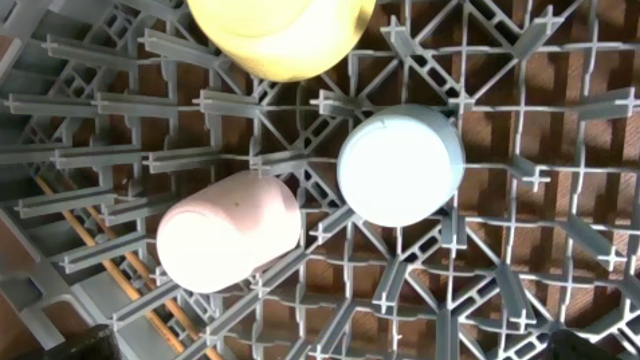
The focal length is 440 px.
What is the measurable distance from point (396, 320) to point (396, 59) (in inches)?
7.59

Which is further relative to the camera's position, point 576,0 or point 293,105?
point 293,105

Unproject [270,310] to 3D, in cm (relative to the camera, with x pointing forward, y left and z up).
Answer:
(36.1, 4.1, -10.9)

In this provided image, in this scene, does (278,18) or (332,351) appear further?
(332,351)

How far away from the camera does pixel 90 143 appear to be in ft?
1.300

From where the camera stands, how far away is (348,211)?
28.8 cm

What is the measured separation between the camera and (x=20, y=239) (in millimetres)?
355

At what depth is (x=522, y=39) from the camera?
260 mm

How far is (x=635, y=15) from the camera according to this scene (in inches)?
10.45

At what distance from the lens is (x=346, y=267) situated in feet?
1.089

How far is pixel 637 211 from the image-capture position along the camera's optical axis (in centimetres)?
27.4

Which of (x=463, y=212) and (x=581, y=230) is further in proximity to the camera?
(x=463, y=212)

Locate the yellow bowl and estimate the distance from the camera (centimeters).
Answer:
[279, 4], 24.0 centimeters

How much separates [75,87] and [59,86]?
0.018 m

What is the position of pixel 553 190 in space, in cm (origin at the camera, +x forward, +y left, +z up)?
(29.0, -15.7, -0.7)

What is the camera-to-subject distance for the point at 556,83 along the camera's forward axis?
0.283 metres

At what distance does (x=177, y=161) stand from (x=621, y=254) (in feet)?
1.030

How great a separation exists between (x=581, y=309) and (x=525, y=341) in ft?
0.145
